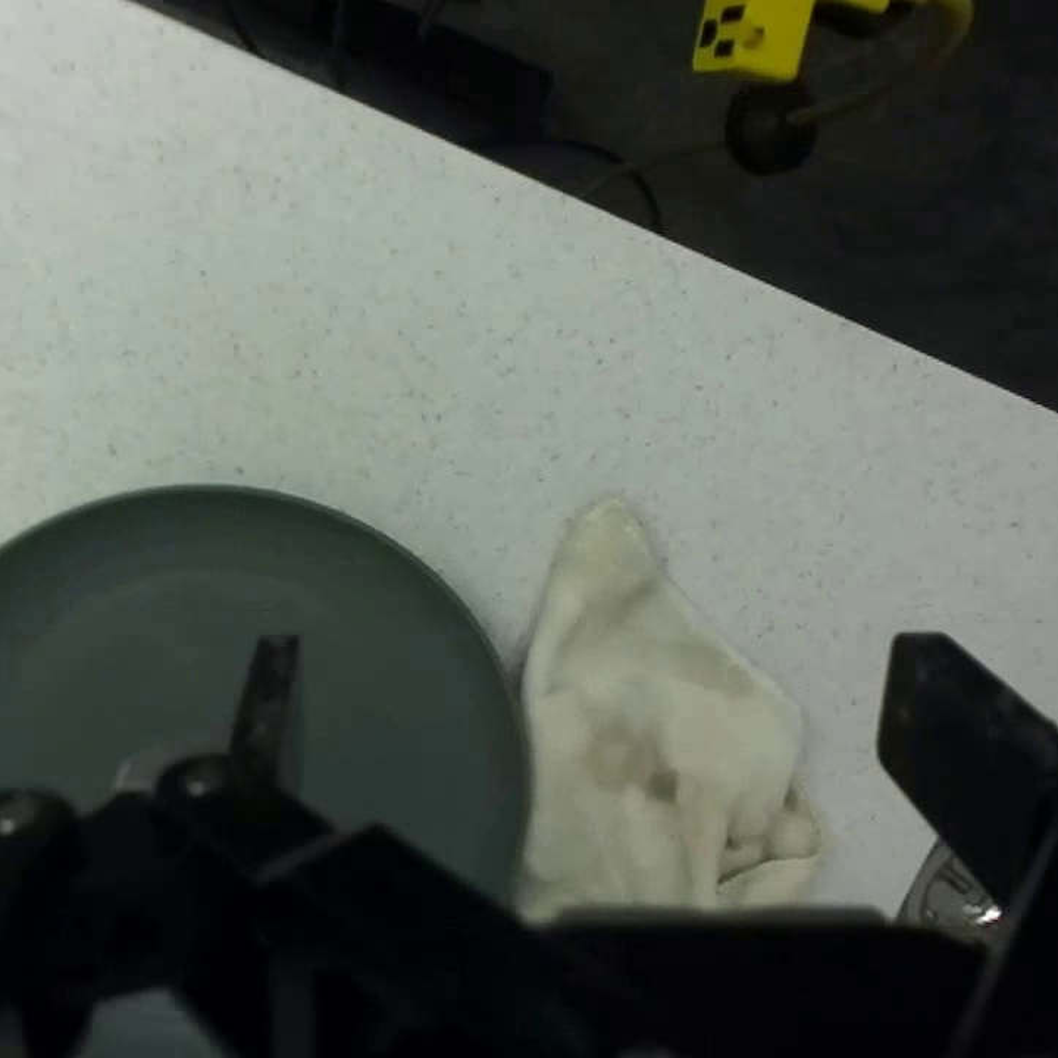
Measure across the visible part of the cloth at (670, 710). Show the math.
Real size ≈ 11.3 cm
Edge pixels: (525, 710), (798, 710)
Apparent size = 798 - 525 = 273 px
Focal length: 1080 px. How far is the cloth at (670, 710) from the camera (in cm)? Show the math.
Distance = focal length · real size / apparent size = 1080 · 11.3 / 273 = 44.7 cm
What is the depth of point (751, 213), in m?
1.304
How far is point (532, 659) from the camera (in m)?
0.434
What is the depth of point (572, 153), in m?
1.265
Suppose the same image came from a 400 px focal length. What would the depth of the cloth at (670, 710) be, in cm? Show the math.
Distance = focal length · real size / apparent size = 400 · 11.3 / 273 = 16.6 cm
